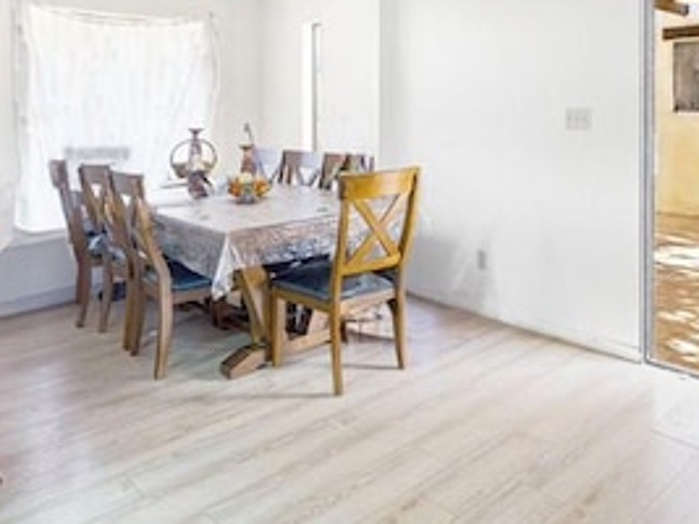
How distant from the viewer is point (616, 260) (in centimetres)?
314

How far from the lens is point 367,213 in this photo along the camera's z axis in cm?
290

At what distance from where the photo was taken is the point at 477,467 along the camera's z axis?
93.7 inches

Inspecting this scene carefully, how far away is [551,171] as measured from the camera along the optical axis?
339cm

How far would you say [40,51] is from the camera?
4657 millimetres

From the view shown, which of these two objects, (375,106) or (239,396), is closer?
(239,396)

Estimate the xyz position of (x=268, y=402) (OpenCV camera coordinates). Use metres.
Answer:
(-0.30, 0.57, 3.03)

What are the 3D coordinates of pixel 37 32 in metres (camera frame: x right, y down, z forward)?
(-2.05, -1.62, 4.62)

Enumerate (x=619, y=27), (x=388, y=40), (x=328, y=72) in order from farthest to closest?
1. (x=328, y=72)
2. (x=388, y=40)
3. (x=619, y=27)

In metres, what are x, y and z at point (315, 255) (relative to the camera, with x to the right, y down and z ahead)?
(-0.13, -0.07, 3.35)

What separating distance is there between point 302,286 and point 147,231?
749 mm

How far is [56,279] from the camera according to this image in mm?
4781

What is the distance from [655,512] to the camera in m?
2.02

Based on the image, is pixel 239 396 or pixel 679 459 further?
pixel 239 396

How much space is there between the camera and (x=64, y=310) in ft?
15.1

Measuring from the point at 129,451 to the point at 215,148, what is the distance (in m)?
3.29

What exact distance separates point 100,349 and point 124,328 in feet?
0.59

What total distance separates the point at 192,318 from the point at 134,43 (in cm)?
220

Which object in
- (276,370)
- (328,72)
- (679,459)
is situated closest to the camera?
(679,459)

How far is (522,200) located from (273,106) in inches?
116

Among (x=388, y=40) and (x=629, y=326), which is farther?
(x=388, y=40)

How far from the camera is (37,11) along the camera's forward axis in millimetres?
4596

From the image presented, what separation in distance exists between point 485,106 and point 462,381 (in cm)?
165
